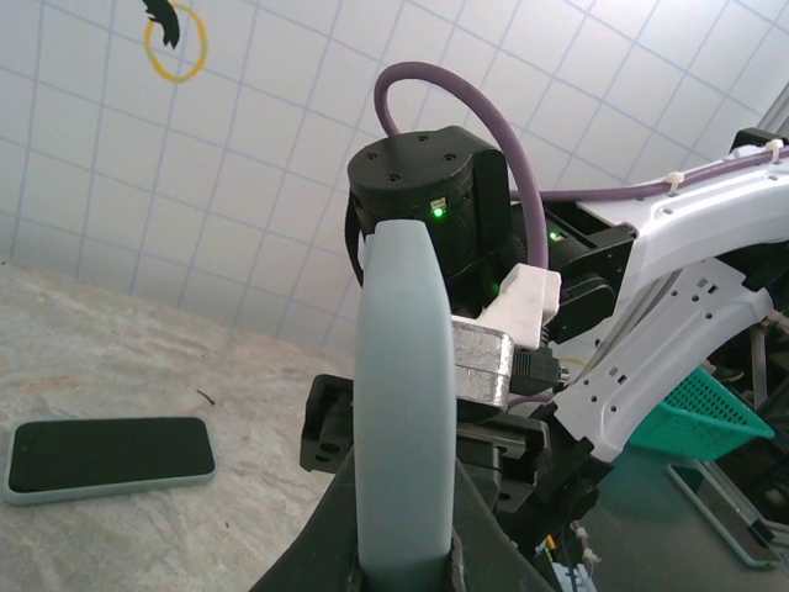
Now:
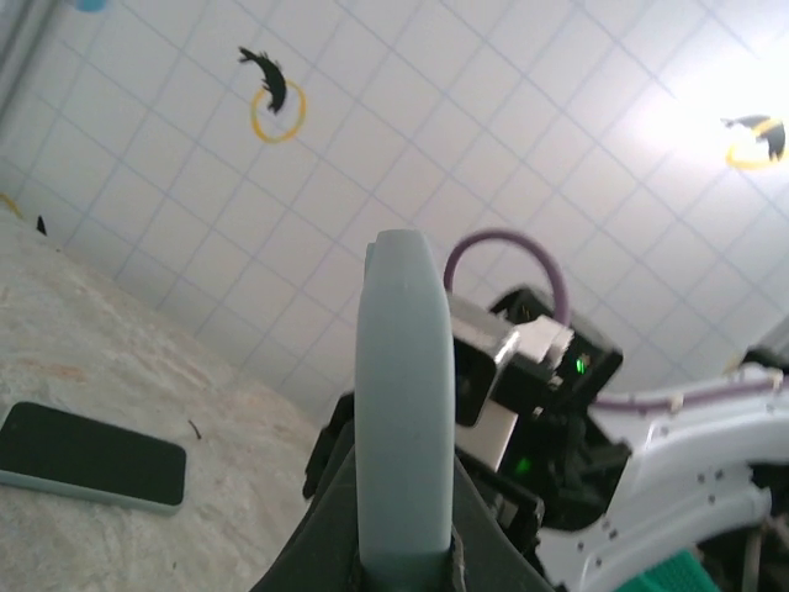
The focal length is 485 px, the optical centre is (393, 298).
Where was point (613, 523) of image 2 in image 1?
[620, 369]
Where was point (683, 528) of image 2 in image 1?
[692, 356]
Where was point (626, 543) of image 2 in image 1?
[642, 384]
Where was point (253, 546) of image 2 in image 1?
[296, 486]
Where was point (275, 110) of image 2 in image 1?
[173, 43]
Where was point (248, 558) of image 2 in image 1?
[295, 497]
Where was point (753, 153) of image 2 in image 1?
out of view
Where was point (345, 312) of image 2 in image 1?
[318, 239]
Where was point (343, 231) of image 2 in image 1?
[289, 156]
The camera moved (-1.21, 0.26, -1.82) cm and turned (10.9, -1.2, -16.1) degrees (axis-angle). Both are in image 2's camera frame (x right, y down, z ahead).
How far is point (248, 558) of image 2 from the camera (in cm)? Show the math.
In image 1: (295, 497)
Lens distortion: small
Without the rotation = (295, 497) rotated by (-10.9, 1.2, 16.1) degrees = (227, 574)
Disparity in x = 227 - 248 = -21 px
Pixels from centre = 227 - 393 = -166 px
Depth = (focal length * move right - pixels from centre * move ahead) / disparity = (485 * (-1.21) - (-166) * (-1.82)) / (-21) = (-586.85 - 302.12) / (-21) = -888.97 / (-21) = 42.3 cm
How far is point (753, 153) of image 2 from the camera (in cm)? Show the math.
In image 1: out of view, so can't triangulate
Depth by eye ≈ 63.0 cm
